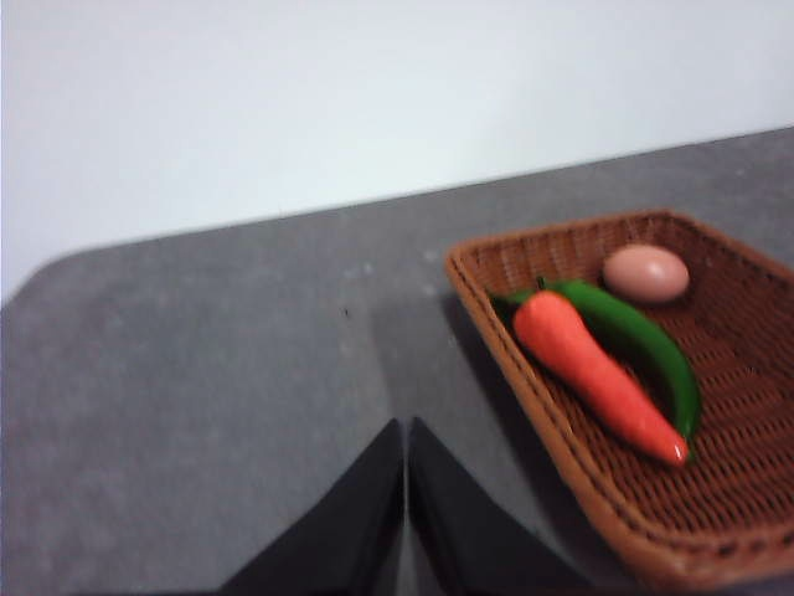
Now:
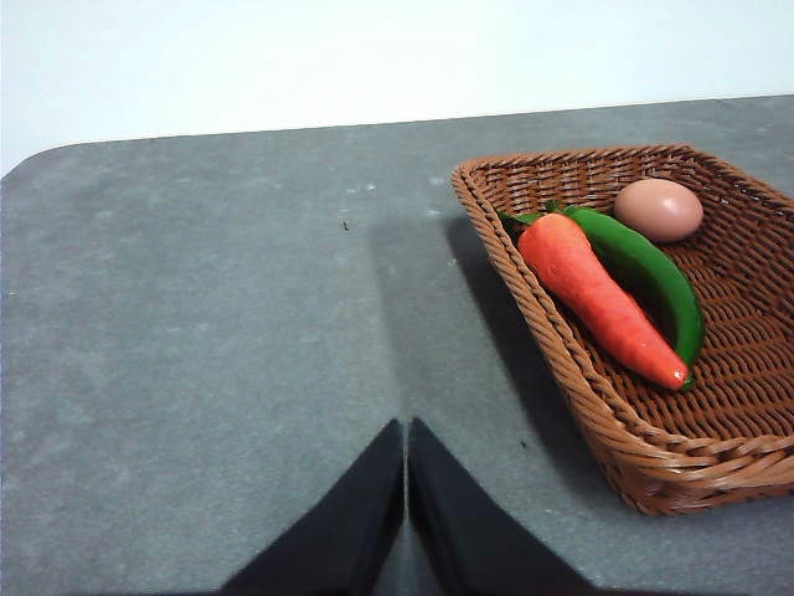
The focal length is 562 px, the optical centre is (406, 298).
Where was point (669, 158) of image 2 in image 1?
[650, 223]
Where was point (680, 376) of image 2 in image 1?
[681, 454]
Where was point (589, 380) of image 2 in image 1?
[591, 477]
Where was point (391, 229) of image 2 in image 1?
[391, 311]
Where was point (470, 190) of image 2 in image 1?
[462, 276]
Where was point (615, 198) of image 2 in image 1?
[603, 266]
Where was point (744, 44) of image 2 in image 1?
[713, 91]
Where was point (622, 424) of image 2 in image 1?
[625, 524]
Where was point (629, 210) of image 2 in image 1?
[618, 278]
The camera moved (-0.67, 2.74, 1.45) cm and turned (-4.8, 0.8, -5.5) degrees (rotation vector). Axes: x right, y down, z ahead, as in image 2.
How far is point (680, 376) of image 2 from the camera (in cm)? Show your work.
Match in image 1: (681, 454)
Lens distortion: small
Without the rotation = (681, 454) rotated by (4.8, -0.8, 5.5) degrees = (652, 428)
Disparity in y = 428 - 376 = 52 px
Pixels from centre = 428 - 298 = 130 px
Depth = (focal length * move down - pixels from centre * move ahead) / disparity = (562 * 2.74 - 130 * 1.45) / 52 = (1539.88 - 188.5) / 52 = 1351.38 / 52 = 26.0 cm
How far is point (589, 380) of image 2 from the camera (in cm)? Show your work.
Match in image 1: (591, 477)
Lens distortion: small
Without the rotation = (591, 477) rotated by (4.8, -0.8, 5.5) degrees = (563, 442)
Disparity in y = 442 - 380 = 62 px
Pixels from centre = 442 - 298 = 144 px
Depth = (focal length * move down - pixels from centre * move ahead) / disparity = (562 * 2.74 - 144 * 1.45) / 62 = (1539.88 - 208.8) / 62 = 1331.08 / 62 = 21.5 cm
